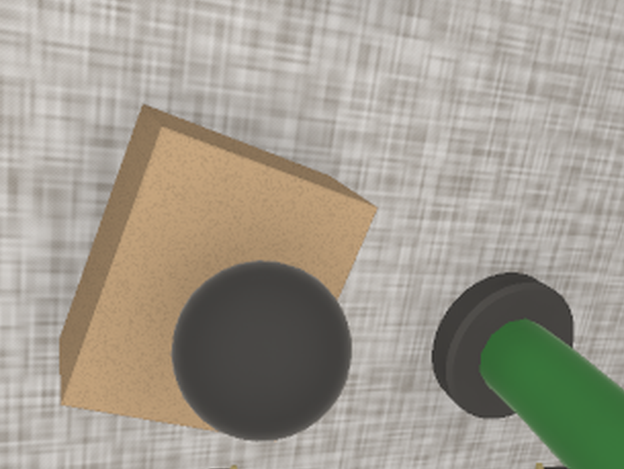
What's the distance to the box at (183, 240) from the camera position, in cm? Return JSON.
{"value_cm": 27.3}
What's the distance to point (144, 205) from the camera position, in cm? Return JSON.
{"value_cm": 26.4}
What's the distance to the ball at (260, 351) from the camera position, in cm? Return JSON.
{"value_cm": 22.8}
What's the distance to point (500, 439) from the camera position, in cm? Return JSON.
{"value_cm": 44.9}
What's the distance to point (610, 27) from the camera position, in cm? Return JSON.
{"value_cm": 38.1}
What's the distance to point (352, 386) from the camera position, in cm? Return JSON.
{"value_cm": 39.7}
